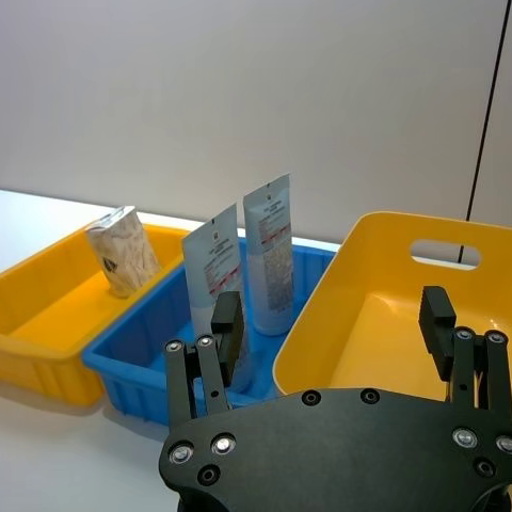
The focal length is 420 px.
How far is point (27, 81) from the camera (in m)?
0.712
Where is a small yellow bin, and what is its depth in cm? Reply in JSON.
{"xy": [26, 319], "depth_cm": 49.0}
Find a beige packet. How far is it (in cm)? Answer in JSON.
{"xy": [122, 251], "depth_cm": 47.3}
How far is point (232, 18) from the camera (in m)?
0.559
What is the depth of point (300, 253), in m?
0.507
